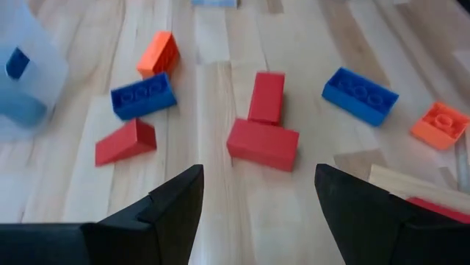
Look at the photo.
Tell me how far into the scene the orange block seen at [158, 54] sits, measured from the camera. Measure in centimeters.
27.4 centimeters.
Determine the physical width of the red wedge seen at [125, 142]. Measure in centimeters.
3.0 centimeters.
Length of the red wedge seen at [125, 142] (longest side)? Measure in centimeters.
6.5 centimeters.
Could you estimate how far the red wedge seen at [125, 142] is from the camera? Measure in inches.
9.2 inches.
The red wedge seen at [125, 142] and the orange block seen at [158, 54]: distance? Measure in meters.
0.110 meters.
